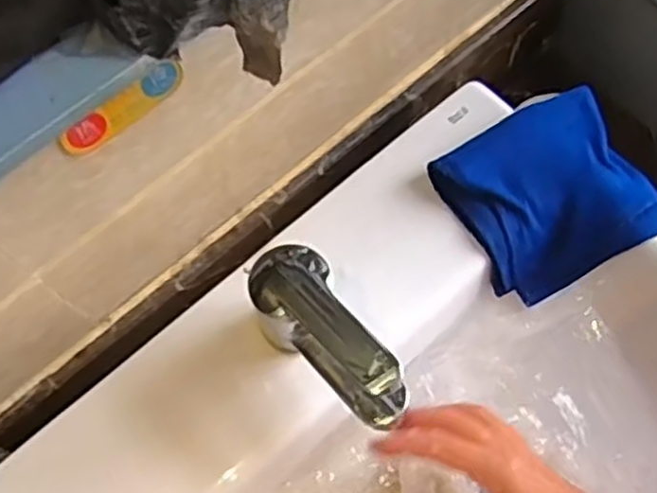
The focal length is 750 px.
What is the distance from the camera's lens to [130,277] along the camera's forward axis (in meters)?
0.565

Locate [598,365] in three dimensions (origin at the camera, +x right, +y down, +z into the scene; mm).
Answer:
(201, 89, 528)

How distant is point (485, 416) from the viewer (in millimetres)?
455

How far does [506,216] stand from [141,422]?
0.286 metres

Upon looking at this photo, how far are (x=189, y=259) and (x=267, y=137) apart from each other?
0.110 m

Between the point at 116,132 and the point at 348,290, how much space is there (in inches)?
7.08

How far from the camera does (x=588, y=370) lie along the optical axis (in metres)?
0.531

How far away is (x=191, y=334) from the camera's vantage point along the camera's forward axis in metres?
0.534

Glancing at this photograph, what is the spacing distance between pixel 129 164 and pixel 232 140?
0.079 meters

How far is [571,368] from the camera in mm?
537

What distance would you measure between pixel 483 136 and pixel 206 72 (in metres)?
0.199

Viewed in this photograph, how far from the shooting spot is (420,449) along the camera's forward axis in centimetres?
42.9

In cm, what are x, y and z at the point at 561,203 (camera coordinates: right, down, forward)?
(17.1, -3.0, 52.9)

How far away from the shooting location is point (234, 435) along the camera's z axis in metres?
0.506

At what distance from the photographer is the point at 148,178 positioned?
51.0 centimetres

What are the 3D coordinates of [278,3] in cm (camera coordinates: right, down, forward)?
(-2.2, -12.5, 41.1)

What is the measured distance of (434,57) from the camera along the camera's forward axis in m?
0.640

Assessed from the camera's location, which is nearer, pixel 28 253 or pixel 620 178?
pixel 28 253

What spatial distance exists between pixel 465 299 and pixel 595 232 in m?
0.106
